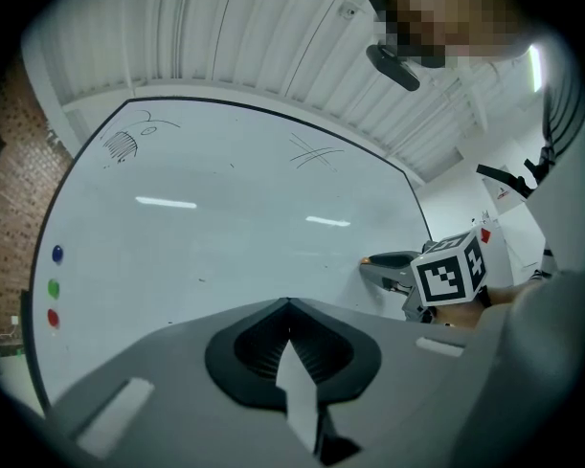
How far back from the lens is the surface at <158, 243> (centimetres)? 16.3 centimetres
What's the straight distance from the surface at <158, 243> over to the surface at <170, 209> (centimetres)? 5.8 centimetres
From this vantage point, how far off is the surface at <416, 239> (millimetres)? 428 millimetres
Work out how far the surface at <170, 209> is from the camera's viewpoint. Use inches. 7.3 inches
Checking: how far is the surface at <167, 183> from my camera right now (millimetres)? 193 millimetres
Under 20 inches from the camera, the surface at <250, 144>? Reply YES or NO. YES
